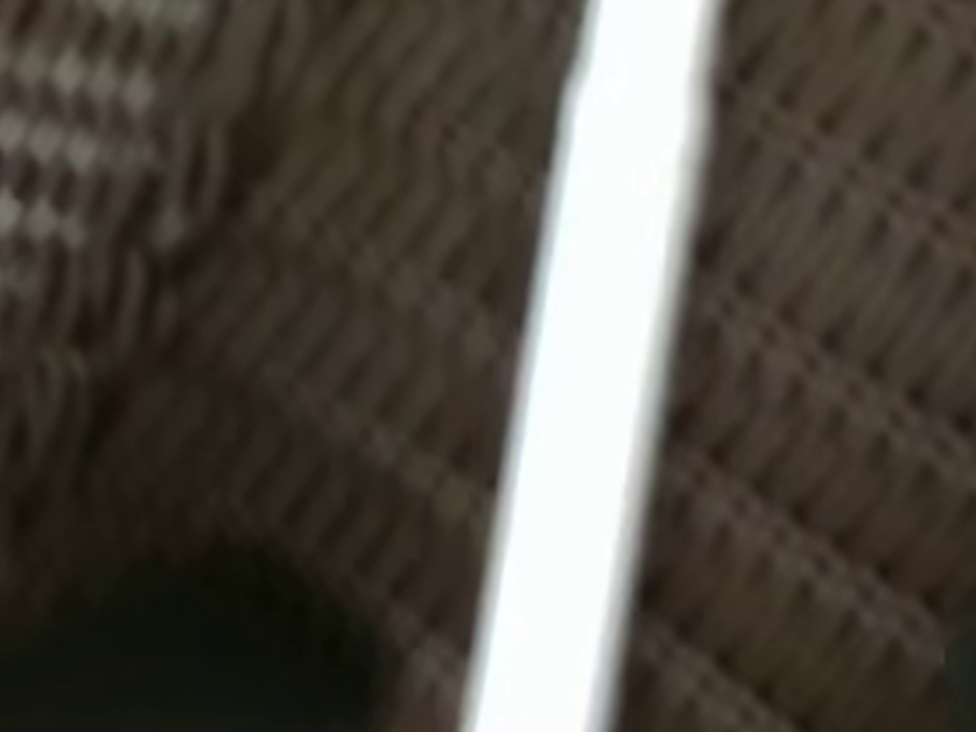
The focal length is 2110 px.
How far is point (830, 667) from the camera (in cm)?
25.3
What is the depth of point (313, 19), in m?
0.280
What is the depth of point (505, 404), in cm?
27.2
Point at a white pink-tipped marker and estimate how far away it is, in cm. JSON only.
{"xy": [592, 390], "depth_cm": 25.0}
